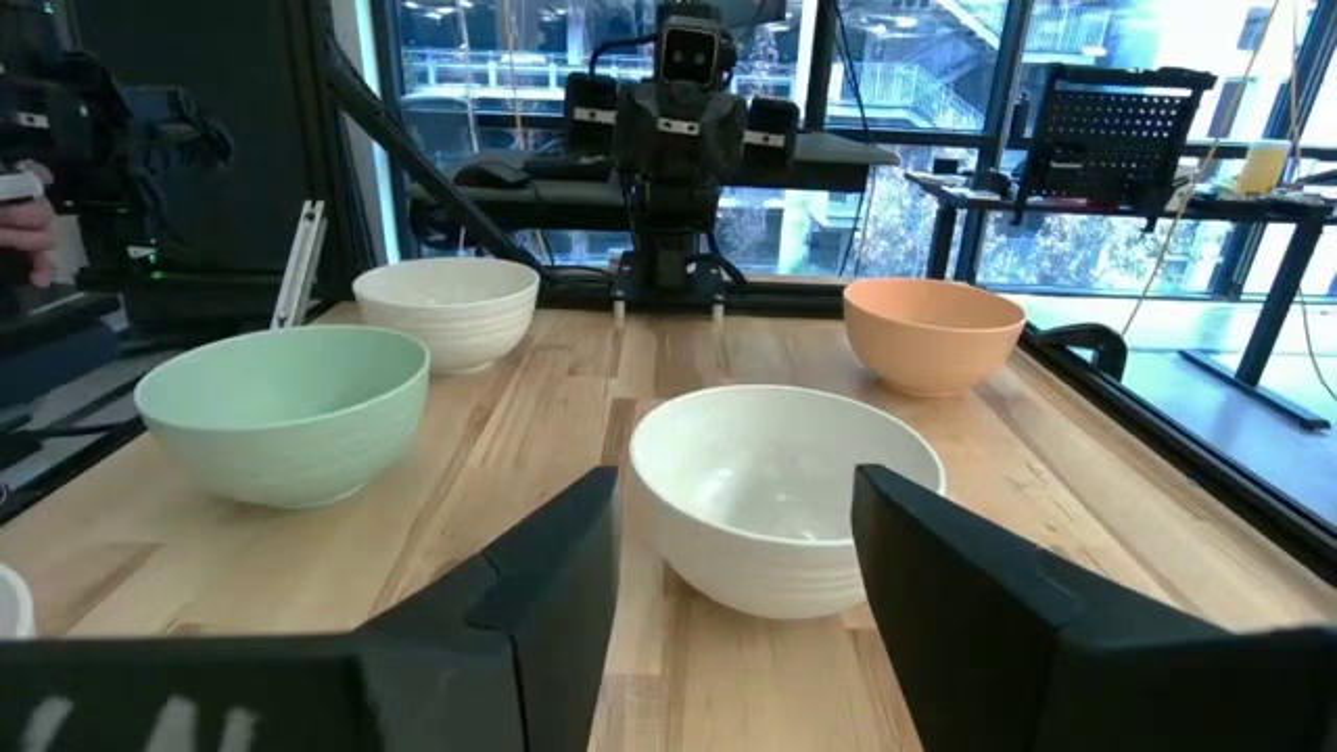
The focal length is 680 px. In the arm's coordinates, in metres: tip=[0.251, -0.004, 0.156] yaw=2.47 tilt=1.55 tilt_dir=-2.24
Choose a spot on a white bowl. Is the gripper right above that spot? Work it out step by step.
White bowl: at (784, 491)
Going straight down, the gripper lands: below the image
Gap right in the image ≈ 0.058 m
Gap up in the image ≈ 0.240 m
Image right, in the arm's axes = (cos(yaw), sin(yaw)) = (cos(2.47), sin(2.47)) = (-0.783, 0.622)
Image up, in the arm's axes = (-sin(yaw), cos(yaw)) = (-0.622, -0.783)
Move = gap right * image right + gap up * image up = 0.058 * (-0.783, 0.622) + 0.240 * (-0.622, -0.783) = (-0.195, -0.152) m
New position = tip + move = (0.251, -0.004) + (-0.195, -0.152) = (0.056, -0.156) m
Length of the move = sqrt((-0.195)^2 + (-0.152)^2) = 0.247 m
Lined up (within 0.02 m)? 0.247 >= 0.02, so no
